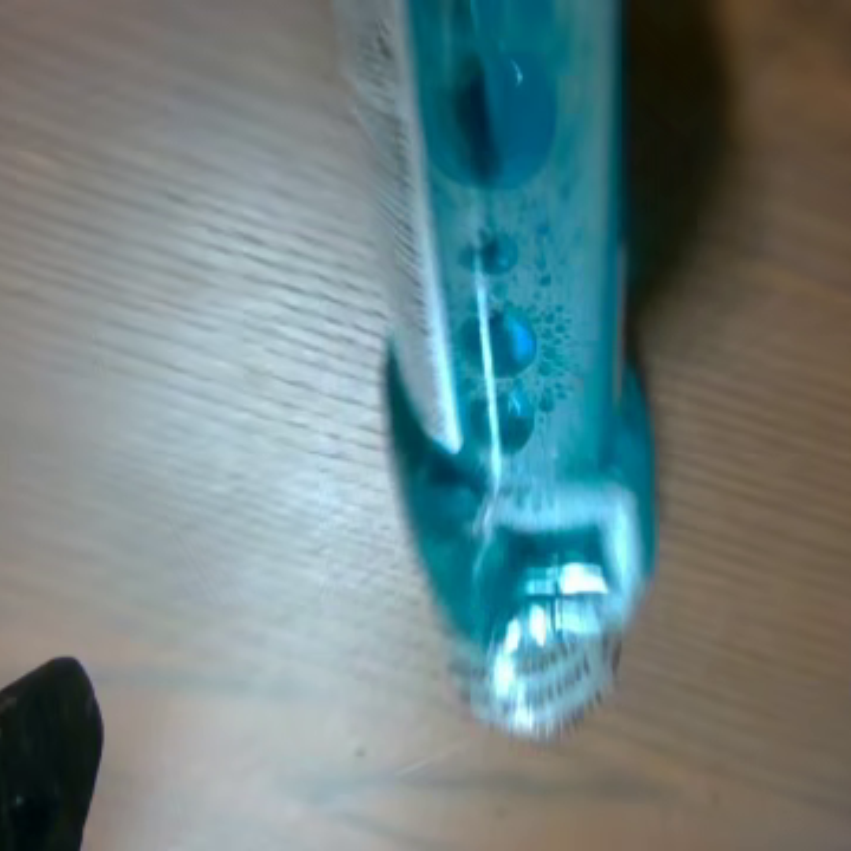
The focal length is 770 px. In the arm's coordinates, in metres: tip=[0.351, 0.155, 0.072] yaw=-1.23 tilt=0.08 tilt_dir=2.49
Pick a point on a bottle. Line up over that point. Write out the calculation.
Bottle: pixel (483, 74)
Spot straight below the gripper: (485, 472)
Error right in the image ≈ -0.001 m
Error up in the image ≈ 0.068 m
Image right, in the arm's axes = (cos(yaw), sin(yaw)) = (cos(-1.23), sin(-1.23)) = (0.334, -0.942)
Image up, in the arm's axes = (-sin(yaw), cos(yaw)) = (0.942, 0.334)
Move = error right × image right + error up × image up = -0.001 × (0.334, -0.942) + 0.068 × (0.942, 0.334) = (0.064, 0.024) m
Target = tip + move = (0.351, 0.155) + (0.064, 0.024) = (0.415, 0.179) m
Length of the move = √(0.064² + 0.024²) = 0.068 m
Lined up before the move (within 0.02 m)? 0.068 ≥ 0.02, so no
